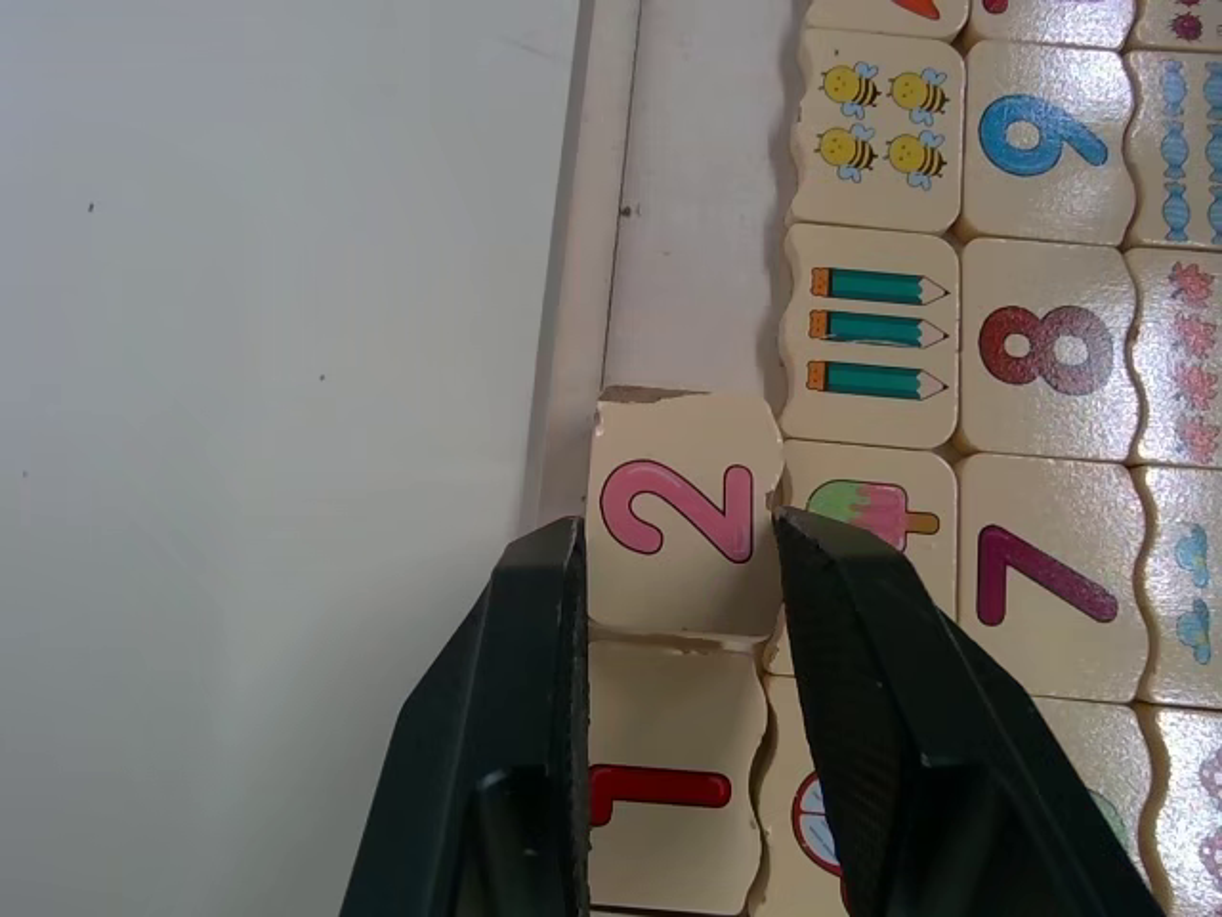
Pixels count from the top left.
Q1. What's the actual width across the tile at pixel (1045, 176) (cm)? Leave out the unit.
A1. 2.6

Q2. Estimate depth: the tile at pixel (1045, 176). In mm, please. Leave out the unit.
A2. 124

